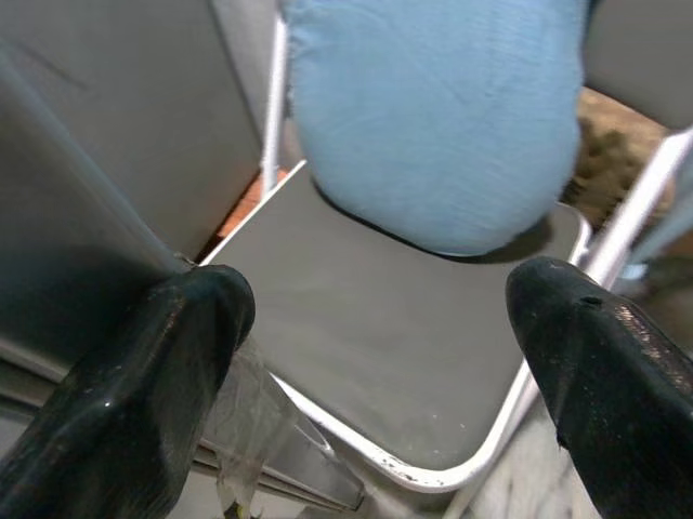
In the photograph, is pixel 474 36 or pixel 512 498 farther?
pixel 512 498

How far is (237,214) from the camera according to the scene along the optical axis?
0.852 metres

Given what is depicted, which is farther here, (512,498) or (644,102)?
(512,498)

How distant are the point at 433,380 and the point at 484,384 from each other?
48 mm

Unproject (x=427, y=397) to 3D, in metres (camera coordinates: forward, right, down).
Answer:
(0.425, 0.076, 0.134)

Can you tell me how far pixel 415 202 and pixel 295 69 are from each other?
19.0 cm

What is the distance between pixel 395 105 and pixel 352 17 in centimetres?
8.3

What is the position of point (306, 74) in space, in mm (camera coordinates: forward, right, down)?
(451, -42, -191)

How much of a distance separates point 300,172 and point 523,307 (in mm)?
543

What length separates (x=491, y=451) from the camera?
1.286 ft

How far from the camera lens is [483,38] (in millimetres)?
328

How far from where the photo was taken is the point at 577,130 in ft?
1.174

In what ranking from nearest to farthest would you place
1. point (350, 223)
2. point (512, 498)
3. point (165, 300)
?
point (165, 300) < point (350, 223) < point (512, 498)

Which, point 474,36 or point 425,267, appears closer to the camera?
point 474,36

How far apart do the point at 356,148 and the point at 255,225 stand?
19.6 cm

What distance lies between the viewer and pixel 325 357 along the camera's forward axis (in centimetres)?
46.5

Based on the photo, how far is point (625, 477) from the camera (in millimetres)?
66

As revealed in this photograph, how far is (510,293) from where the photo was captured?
106 millimetres

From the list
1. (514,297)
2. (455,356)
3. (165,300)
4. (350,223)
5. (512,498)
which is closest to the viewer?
(165,300)

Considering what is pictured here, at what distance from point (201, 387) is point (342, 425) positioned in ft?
1.221

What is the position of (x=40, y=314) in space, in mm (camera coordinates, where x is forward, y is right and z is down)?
(65, -45, 8)

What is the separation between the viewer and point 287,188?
23.91 inches

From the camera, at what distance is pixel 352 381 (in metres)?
0.446
